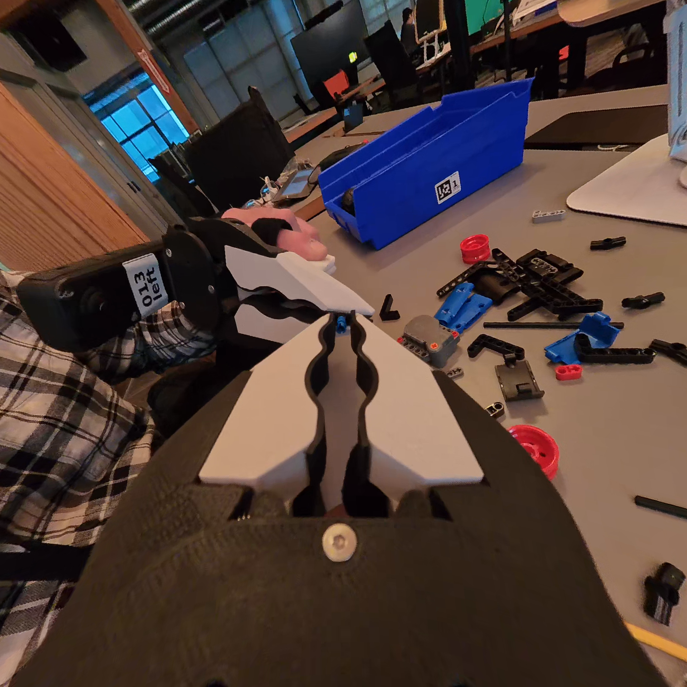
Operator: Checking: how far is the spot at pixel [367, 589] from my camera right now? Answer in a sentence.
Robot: The estimated depth of the spot at pixel [367, 589] from the camera is 4.4 centimetres.
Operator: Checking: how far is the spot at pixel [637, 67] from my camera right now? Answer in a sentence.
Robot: The estimated depth of the spot at pixel [637, 67] from the camera is 153.2 centimetres.
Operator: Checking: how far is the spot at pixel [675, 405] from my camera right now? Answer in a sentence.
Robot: The estimated depth of the spot at pixel [675, 405] from the camera is 17.2 centimetres.
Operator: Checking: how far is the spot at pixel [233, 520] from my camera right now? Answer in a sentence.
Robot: The estimated depth of the spot at pixel [233, 520] from the camera is 5.6 centimetres.
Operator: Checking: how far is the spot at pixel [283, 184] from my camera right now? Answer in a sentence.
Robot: The estimated depth of the spot at pixel [283, 184] from the camera is 92.0 centimetres.
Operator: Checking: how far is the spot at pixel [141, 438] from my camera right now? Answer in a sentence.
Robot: The estimated depth of the spot at pixel [141, 438] from the camera is 29.5 centimetres.
